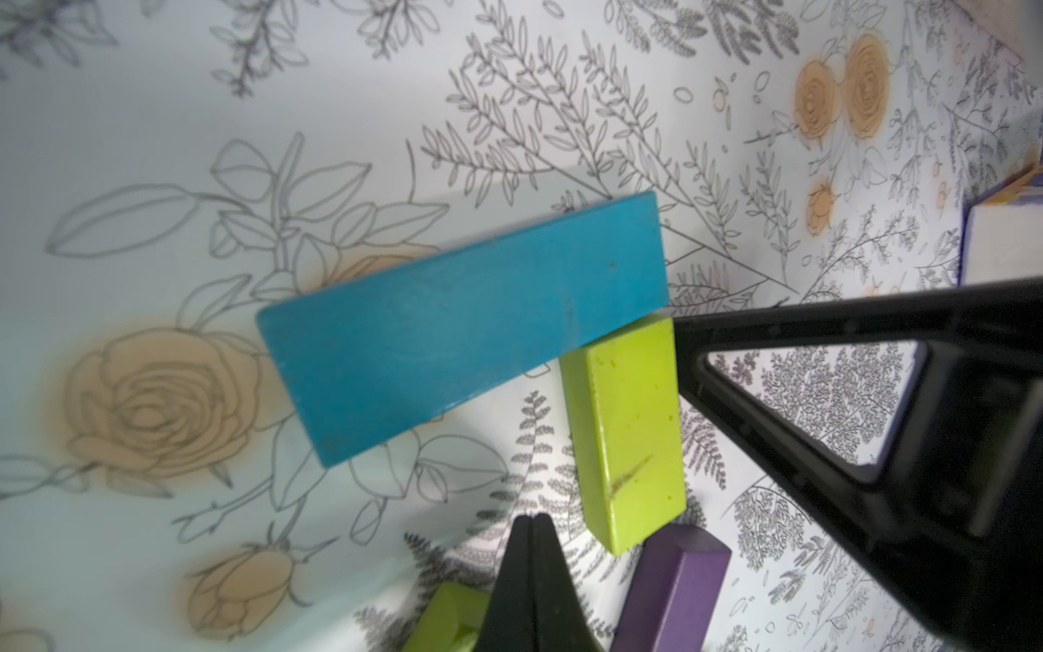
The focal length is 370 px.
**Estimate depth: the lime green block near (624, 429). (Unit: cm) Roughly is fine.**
10 centimeters

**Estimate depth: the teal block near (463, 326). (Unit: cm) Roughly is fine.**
7 centimeters

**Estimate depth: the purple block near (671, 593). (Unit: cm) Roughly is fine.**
12 centimeters

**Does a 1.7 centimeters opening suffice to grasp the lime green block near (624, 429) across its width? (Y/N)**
N

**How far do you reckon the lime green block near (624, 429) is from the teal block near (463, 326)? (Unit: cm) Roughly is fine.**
5 centimeters

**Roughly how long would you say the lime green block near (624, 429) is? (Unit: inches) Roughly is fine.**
2 inches

